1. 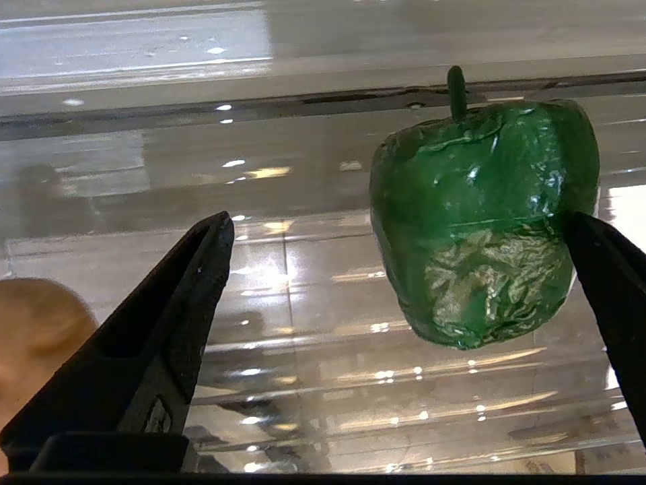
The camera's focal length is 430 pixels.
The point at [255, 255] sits 25 cm from the camera.
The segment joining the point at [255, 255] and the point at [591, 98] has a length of 21 cm.
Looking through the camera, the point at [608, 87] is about 24 cm away.
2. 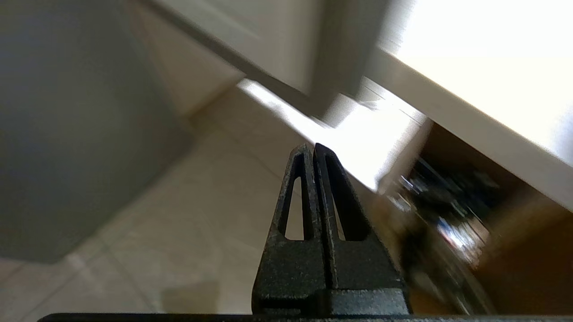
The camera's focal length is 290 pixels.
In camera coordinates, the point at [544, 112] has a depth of 28 cm.
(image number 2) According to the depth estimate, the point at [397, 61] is 32 cm from the camera.
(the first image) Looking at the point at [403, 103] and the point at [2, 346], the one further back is the point at [403, 103].
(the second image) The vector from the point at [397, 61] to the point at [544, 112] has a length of 15 cm.
